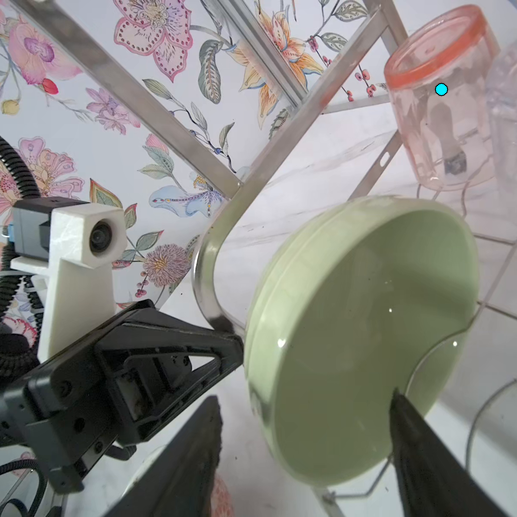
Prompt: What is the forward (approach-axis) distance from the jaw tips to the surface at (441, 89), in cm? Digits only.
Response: 11.9

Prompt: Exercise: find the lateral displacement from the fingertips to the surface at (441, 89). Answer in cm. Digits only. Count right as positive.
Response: 8.1

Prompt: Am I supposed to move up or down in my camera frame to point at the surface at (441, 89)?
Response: up

